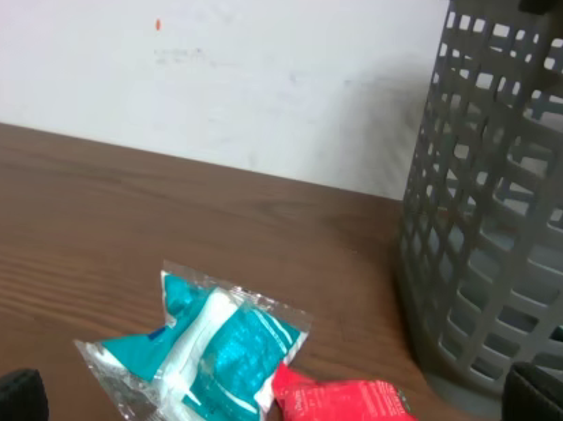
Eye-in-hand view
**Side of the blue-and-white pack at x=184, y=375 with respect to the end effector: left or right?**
Left

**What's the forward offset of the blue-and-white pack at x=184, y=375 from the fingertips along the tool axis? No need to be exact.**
0.10 m

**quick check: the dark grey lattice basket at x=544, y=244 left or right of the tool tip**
Right

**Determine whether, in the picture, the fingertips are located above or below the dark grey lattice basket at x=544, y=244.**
Below

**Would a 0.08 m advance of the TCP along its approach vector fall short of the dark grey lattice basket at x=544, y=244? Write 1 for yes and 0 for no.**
1

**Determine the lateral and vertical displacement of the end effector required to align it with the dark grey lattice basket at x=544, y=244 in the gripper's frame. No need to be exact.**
0.15 m right and 0.03 m down

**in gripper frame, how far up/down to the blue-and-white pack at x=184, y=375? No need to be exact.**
0.09 m down

